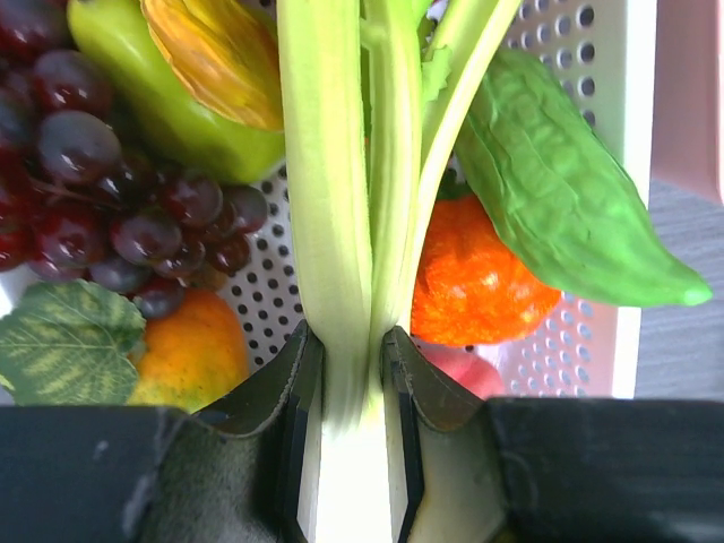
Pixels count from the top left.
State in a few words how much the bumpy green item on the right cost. Can't tell from the photo.
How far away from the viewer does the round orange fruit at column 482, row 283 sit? ~0.185 meters
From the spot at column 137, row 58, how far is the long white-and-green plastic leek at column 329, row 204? ~0.085 meters
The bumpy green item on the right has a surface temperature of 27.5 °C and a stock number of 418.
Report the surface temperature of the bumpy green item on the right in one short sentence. Its surface temperature is 27.5 °C.
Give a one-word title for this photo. Produce
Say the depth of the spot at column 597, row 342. ~0.192 meters
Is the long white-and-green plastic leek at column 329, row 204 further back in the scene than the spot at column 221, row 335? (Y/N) N
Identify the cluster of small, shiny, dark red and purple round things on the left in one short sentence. It is a bunch of grapes.
